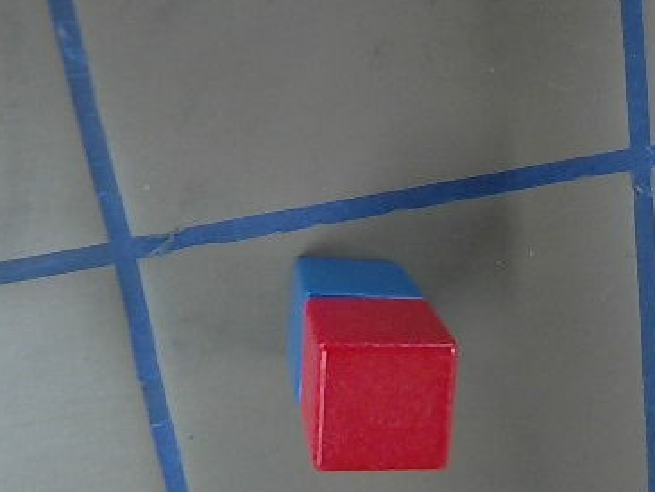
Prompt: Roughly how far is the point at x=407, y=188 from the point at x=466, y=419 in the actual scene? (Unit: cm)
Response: The distance is about 11.9 cm.

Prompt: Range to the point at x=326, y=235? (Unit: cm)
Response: It's about 37.1 cm away.

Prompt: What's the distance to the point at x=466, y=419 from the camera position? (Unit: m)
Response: 0.403 m or so.

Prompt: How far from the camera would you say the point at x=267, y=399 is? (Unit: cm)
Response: The depth is 38.9 cm.

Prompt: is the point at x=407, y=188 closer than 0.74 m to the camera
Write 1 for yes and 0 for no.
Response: 1

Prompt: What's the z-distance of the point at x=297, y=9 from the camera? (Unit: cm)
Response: The depth is 34.3 cm.

